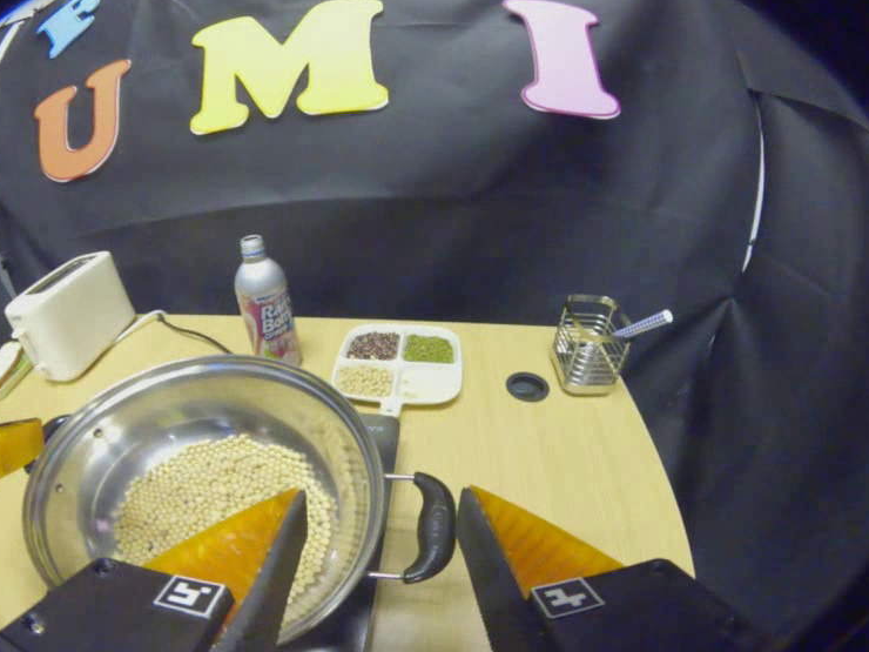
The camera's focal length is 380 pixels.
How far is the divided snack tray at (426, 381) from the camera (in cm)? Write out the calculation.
True span: about 15.6 cm
Opposite edges: (332, 369), (462, 369)
Span in the image = 462 - 332 = 130 px
Distance = focal length * true span / span in the image = 380 * 15.6 / 130 = 45.6 cm
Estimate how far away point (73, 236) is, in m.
0.605
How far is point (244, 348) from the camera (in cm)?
53.3
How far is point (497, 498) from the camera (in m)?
0.131
